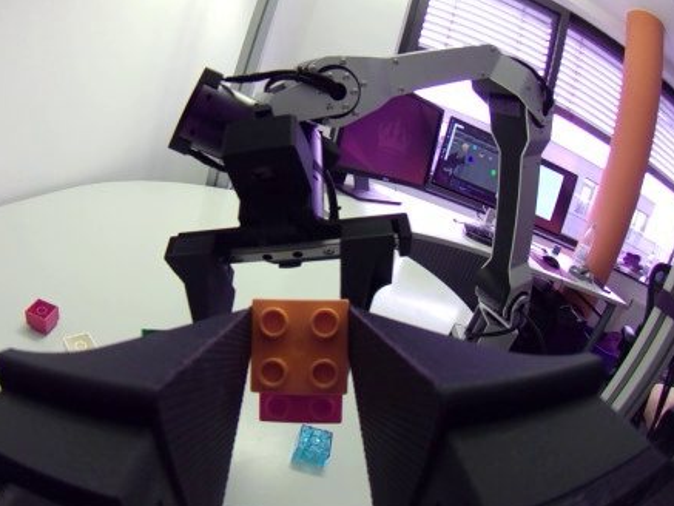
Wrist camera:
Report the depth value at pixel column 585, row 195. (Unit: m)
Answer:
The depth is 2.138m.
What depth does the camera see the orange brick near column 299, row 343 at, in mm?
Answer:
The camera is 107mm from the orange brick near column 299, row 343.
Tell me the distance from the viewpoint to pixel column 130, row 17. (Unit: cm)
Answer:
Pixel column 130, row 17 sits about 60.1cm away.
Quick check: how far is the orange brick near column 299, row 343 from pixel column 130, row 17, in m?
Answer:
~0.914m
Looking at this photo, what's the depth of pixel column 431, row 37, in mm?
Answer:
It's 2003mm away.
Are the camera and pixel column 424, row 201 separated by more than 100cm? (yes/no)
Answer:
Yes
